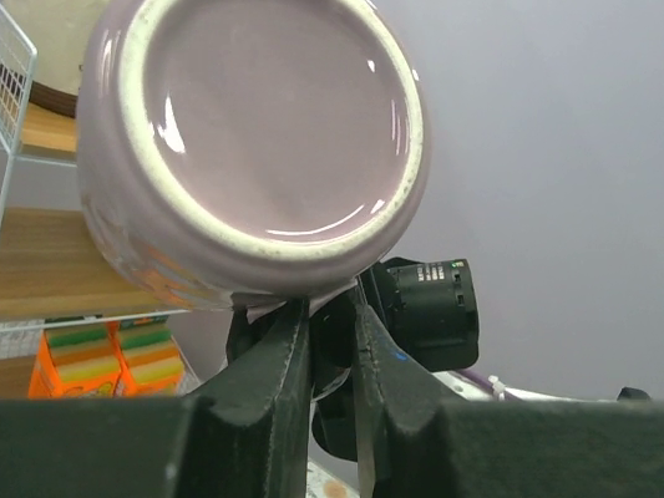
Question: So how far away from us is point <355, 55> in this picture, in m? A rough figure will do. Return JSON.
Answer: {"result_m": 0.11}

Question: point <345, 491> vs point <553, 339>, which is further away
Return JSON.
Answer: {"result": "point <345, 491>"}

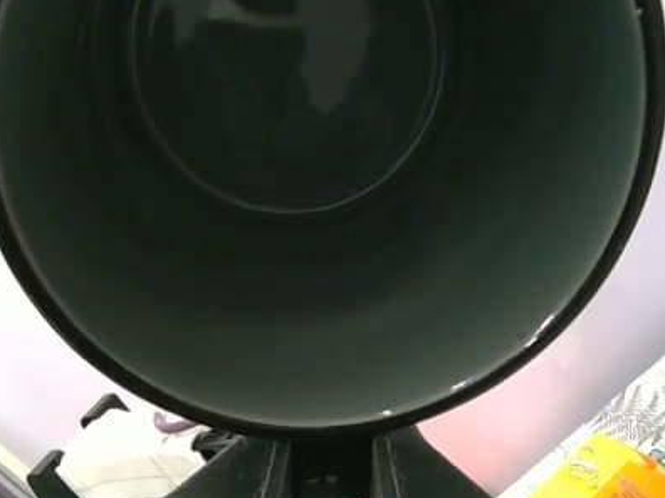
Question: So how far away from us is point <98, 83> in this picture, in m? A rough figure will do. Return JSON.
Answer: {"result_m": 0.11}

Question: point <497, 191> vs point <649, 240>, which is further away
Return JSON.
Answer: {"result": "point <649, 240>"}

